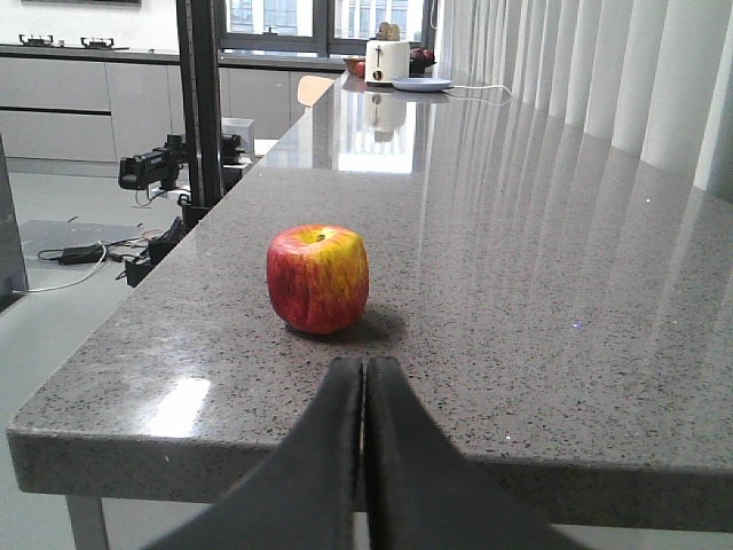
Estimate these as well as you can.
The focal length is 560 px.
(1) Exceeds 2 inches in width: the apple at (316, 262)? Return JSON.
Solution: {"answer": true}
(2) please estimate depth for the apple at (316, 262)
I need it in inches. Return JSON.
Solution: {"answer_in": 13.9}
